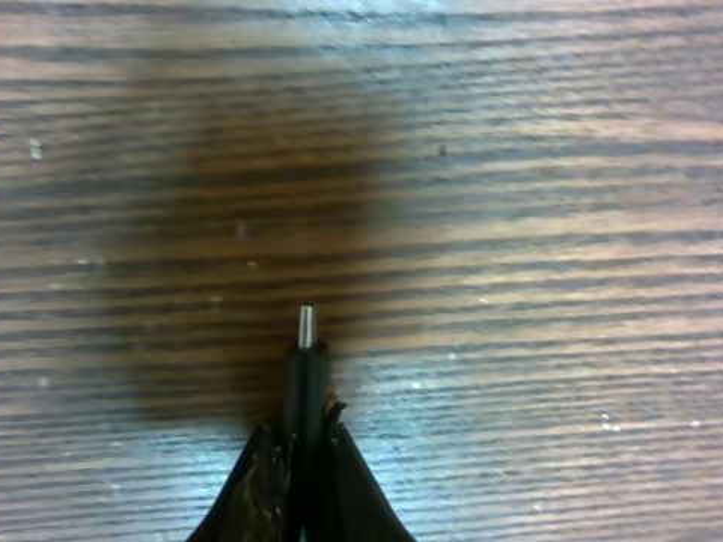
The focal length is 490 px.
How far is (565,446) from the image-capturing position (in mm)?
108

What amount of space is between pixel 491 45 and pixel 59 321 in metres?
0.089

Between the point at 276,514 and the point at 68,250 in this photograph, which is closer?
the point at 276,514

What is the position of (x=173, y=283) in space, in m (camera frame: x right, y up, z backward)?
(-0.034, -0.002, -0.085)

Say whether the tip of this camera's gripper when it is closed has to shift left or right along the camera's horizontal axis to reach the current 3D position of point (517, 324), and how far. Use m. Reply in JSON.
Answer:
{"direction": "right", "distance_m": 0.039}

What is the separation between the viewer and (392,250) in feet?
0.294

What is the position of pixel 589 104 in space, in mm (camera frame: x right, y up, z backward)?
(39, 29, -87)

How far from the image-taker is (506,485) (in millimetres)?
109

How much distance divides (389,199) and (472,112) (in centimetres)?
2.0

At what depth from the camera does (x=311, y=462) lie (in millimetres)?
85

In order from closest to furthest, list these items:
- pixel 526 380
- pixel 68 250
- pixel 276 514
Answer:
1. pixel 276 514
2. pixel 68 250
3. pixel 526 380

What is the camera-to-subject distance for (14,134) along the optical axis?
2.92 inches

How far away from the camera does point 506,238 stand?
92 millimetres

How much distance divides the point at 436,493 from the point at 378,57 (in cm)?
8.8

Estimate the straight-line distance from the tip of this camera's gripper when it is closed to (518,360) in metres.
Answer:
0.044

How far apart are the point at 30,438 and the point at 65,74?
0.069 meters

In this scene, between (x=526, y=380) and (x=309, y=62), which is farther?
(x=526, y=380)

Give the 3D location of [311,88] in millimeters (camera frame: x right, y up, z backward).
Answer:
(-8, 30, -79)

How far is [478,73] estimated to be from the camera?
8.3cm

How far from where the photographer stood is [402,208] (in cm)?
8.8

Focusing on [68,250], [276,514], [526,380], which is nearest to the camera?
[276,514]

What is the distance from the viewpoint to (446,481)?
0.106 metres

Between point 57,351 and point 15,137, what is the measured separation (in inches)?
1.52

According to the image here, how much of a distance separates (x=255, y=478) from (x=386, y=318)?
0.038 meters

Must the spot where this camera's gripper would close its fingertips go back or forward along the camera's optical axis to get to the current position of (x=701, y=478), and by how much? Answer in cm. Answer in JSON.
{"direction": "forward", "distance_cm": 2.2}

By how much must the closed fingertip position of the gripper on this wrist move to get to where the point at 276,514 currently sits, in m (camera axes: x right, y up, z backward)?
(-0.001, 0.004, 0.034)

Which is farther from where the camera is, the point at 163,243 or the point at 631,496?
the point at 631,496
